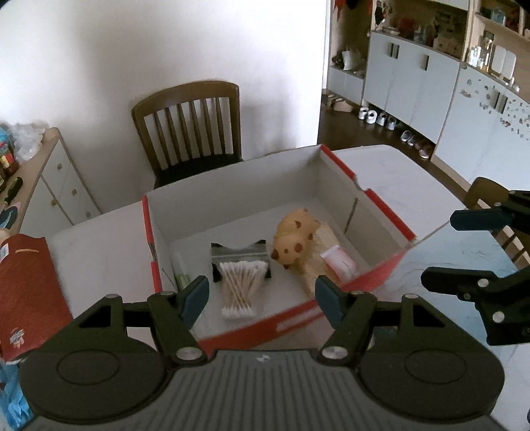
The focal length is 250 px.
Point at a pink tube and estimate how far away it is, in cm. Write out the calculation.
Position in the image: (338, 260)
Edges: (332, 270), (349, 256)
Span in the image = √((349 − 332)² + (270 − 256)²) = 22 px
True span ≈ 2.6 cm
Distance = focal length × true span / span in the image = 250 × 2.6 / 22 = 29.5 cm
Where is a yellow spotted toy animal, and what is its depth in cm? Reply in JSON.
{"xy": [293, 240], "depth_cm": 29.8}
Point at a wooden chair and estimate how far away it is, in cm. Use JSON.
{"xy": [189, 123], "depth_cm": 100.7}
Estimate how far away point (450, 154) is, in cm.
157.9
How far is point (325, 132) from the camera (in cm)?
212.1
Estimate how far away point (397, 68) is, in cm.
167.7
